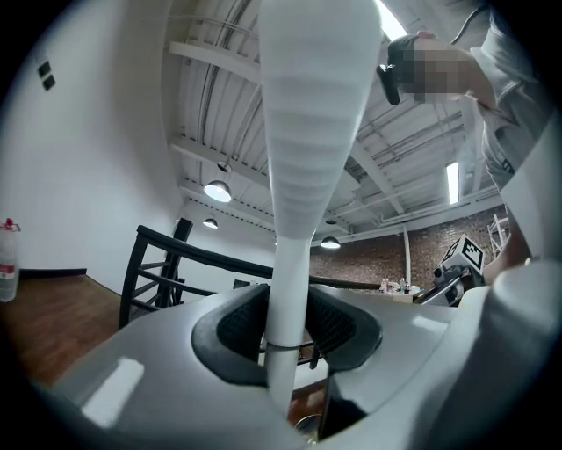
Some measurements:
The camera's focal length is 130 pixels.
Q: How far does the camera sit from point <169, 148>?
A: 202.5 centimetres
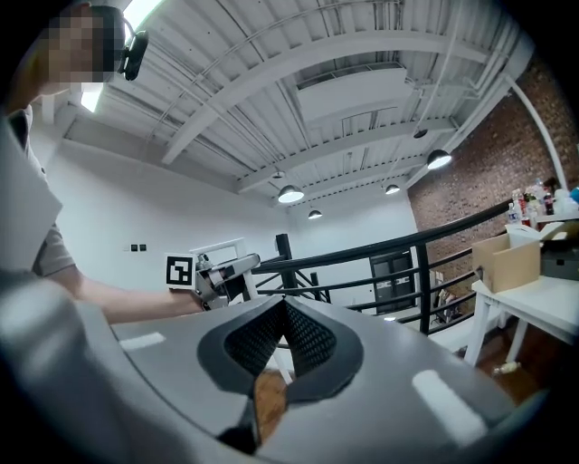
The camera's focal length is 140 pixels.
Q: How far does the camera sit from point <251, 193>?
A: 383.8 centimetres
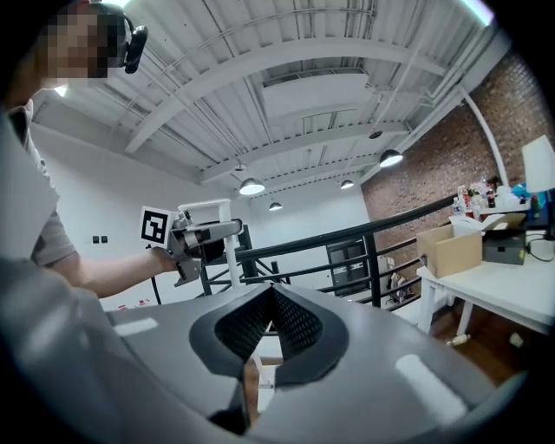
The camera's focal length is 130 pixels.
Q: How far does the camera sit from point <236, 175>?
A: 381.4 centimetres
